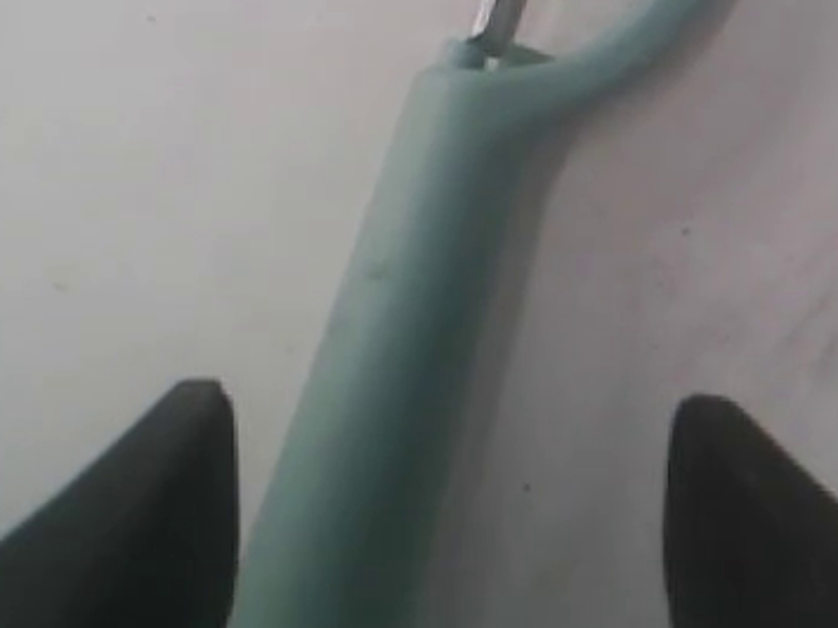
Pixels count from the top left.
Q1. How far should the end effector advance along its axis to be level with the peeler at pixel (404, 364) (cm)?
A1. Still 2.7cm.

